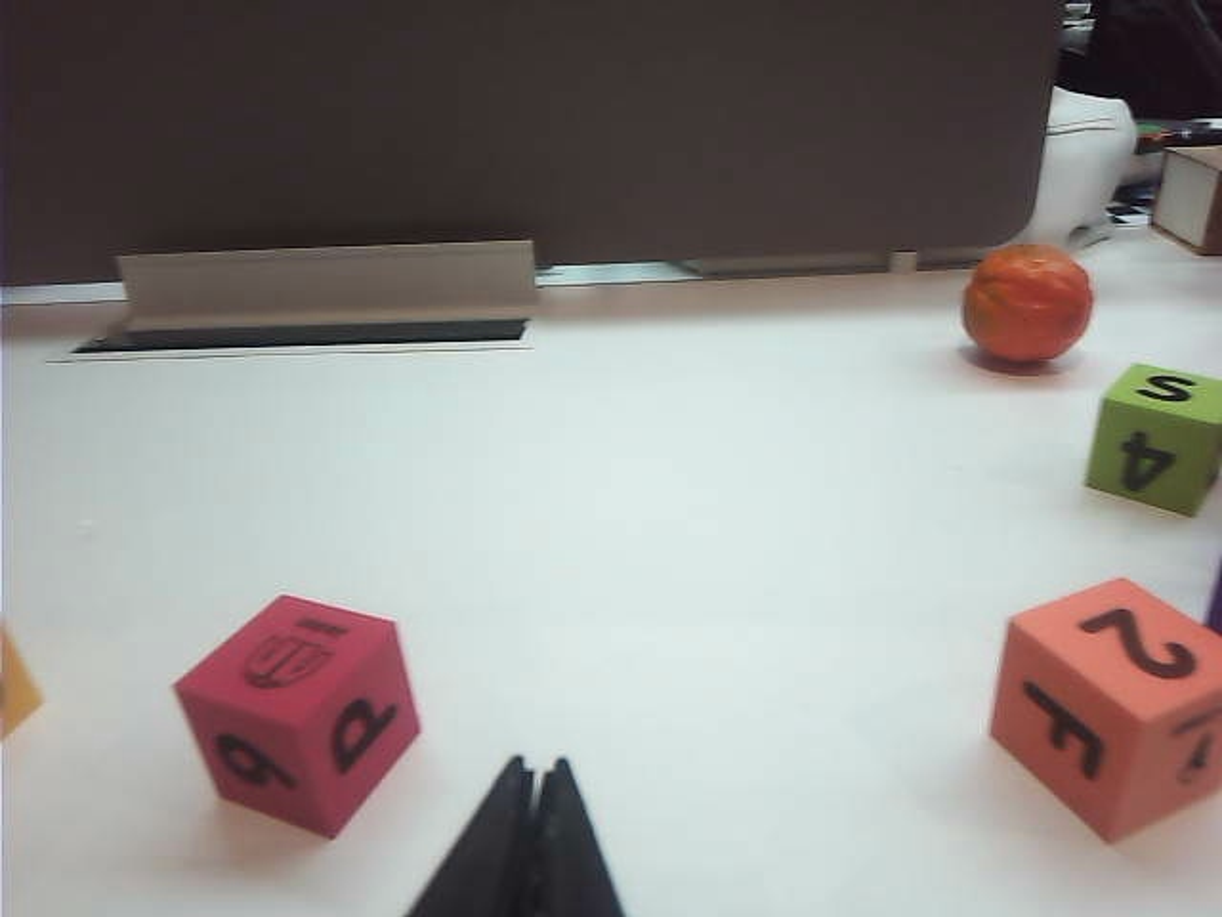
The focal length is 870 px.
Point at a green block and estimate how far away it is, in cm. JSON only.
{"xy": [1158, 436], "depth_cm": 40.5}
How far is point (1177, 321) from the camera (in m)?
0.624
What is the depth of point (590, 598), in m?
0.384
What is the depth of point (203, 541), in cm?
44.6
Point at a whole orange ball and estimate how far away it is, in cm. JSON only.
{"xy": [1028, 306], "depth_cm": 53.6}
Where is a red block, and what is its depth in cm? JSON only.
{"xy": [302, 711], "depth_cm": 26.2}
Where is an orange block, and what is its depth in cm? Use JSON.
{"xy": [1116, 707], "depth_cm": 24.7}
